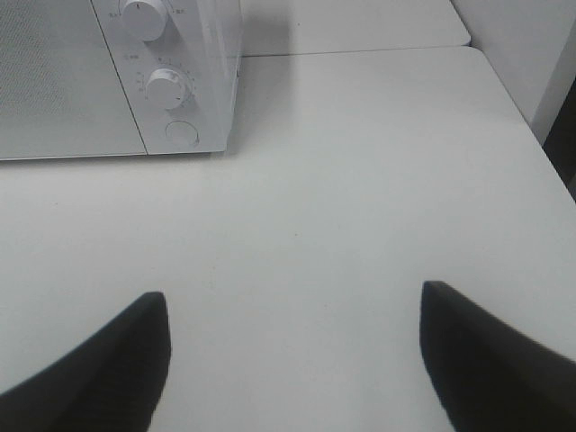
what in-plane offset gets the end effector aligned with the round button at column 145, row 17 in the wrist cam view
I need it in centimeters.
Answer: 12 cm left, 8 cm up.
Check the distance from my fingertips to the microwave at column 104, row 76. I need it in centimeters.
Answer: 41 cm.
